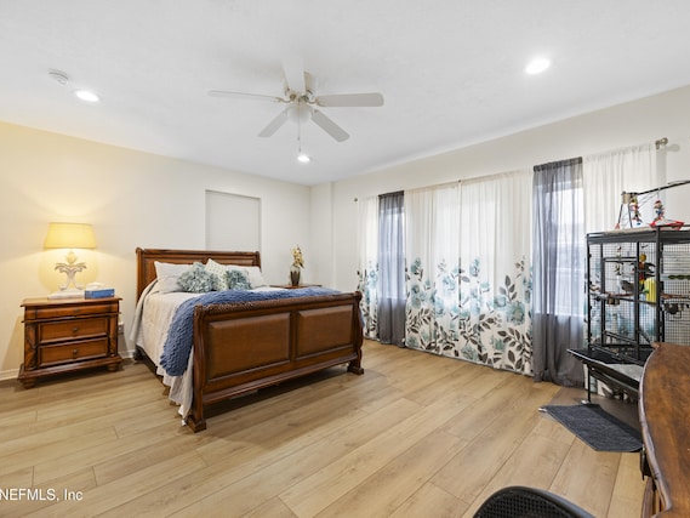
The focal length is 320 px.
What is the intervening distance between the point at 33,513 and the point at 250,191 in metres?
4.24

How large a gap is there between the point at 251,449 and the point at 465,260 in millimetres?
3004

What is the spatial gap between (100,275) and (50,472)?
2.45 m

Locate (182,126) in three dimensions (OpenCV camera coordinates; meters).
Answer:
(-1.68, -1.36, 3.23)

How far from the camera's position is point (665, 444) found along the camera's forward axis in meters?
0.68

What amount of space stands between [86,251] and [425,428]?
3.99 metres

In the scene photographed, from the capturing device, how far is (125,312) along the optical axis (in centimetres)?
381

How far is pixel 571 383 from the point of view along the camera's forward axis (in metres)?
3.02

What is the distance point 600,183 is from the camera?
9.47 feet

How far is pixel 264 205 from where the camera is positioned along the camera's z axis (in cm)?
522

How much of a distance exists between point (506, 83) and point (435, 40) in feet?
2.73

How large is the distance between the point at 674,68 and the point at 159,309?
15.3 feet

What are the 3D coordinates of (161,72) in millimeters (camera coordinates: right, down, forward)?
(-1359, -1383, 2312)

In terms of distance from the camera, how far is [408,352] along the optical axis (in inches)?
164

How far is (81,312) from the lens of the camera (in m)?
3.11

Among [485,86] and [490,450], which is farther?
[485,86]

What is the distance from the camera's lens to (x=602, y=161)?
2883mm

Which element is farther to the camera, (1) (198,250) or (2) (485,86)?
(1) (198,250)

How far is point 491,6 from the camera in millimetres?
1754

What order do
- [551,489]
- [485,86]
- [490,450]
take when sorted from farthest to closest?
[485,86], [490,450], [551,489]

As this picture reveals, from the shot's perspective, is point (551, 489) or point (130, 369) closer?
point (551, 489)

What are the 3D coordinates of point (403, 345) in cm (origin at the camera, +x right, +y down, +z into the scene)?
(80, 119, 439)

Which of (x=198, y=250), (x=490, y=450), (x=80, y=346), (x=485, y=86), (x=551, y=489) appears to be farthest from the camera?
(x=198, y=250)
